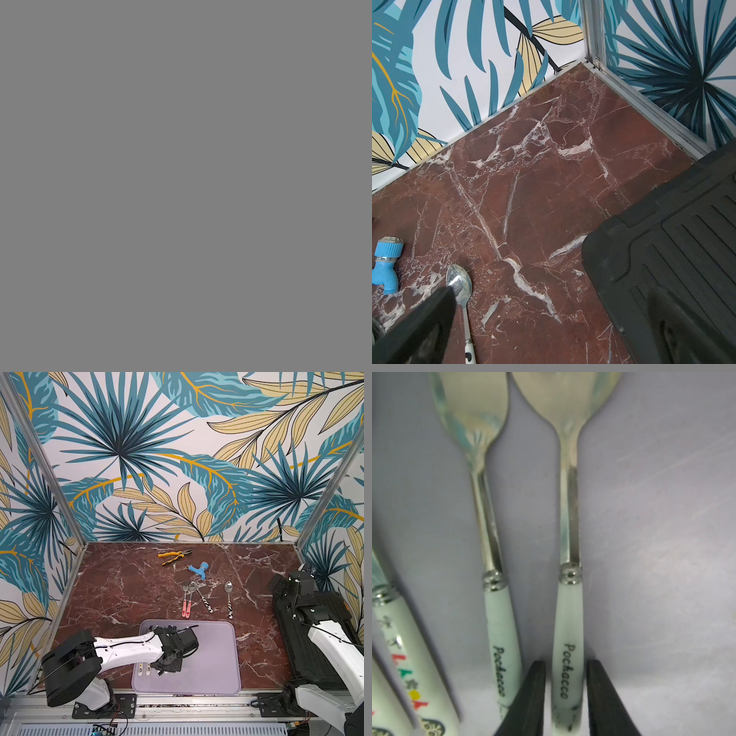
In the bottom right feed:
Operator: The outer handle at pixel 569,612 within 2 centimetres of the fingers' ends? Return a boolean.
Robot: false
